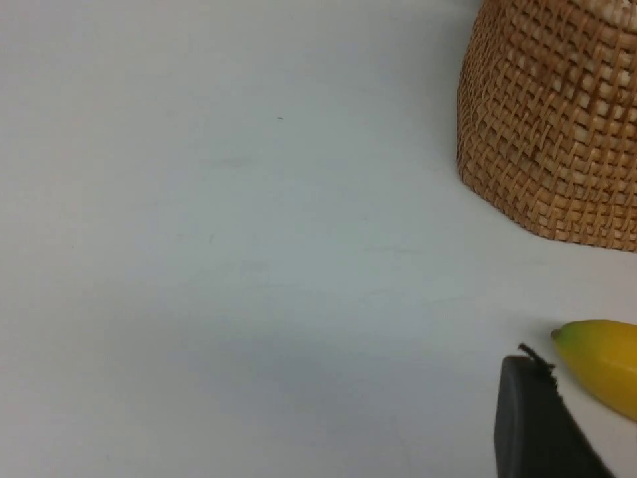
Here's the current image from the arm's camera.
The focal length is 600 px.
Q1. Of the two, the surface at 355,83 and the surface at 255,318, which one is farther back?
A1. The surface at 355,83 is the farther one.

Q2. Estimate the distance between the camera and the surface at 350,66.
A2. It's 39.8 centimetres away.

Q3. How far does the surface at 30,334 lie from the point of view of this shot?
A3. About 23.4 centimetres from the camera.

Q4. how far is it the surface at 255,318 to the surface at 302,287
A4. Looks like 2.6 centimetres.

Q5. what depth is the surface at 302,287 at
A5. 26.1 centimetres from the camera.

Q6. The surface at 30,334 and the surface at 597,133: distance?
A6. About 24.6 centimetres apart.

